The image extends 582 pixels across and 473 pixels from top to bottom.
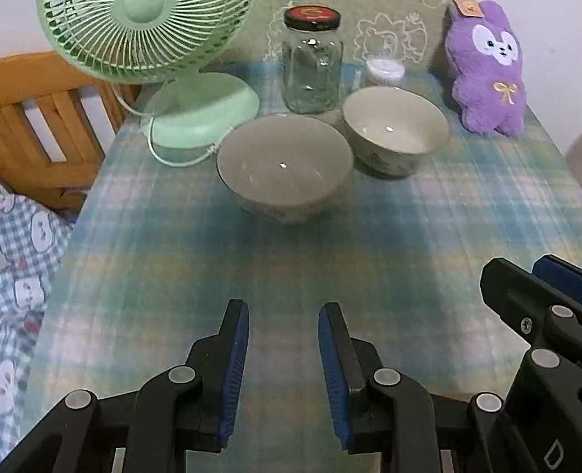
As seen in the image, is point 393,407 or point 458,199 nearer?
point 393,407

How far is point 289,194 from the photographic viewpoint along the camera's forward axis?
35.1cm

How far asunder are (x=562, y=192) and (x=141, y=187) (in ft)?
1.884

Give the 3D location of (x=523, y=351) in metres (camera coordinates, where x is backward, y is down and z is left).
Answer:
(-0.265, 0.114, -0.225)

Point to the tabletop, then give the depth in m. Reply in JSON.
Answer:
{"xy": [472, 223], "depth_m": 0.351}

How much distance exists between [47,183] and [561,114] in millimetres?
1235

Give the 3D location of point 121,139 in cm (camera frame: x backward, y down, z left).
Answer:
(-43.0, -13.5, 24.0)

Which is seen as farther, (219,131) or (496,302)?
(219,131)

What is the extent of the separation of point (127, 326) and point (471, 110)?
514 millimetres

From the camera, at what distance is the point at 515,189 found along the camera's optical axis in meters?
0.383

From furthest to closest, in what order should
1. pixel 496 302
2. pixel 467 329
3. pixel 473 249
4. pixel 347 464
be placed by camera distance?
pixel 473 249 > pixel 467 329 > pixel 347 464 > pixel 496 302

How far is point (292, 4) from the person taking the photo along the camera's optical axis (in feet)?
1.433

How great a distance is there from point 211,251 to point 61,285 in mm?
170

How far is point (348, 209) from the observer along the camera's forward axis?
361 millimetres

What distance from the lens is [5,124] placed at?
535 mm

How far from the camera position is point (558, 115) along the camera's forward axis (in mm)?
567

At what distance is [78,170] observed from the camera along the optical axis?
0.671m

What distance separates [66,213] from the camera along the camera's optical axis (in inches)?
29.47
